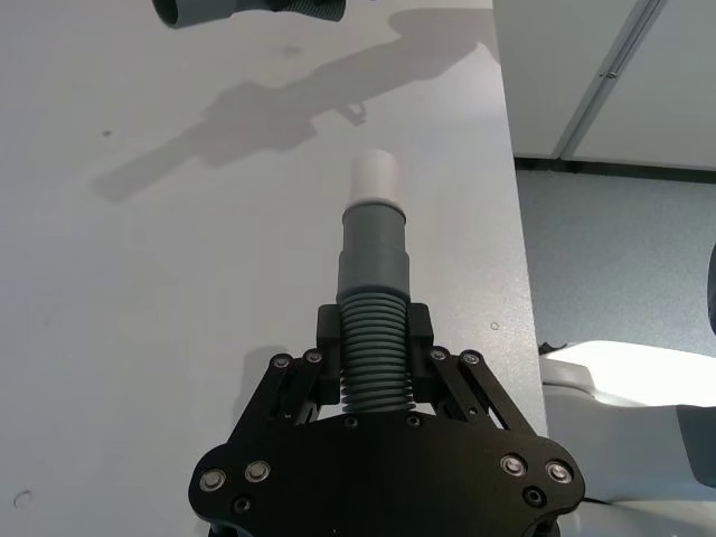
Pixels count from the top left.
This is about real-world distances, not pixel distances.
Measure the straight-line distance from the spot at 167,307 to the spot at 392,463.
About 18.4cm

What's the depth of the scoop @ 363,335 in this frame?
Not found

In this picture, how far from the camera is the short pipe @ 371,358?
About 15.2cm

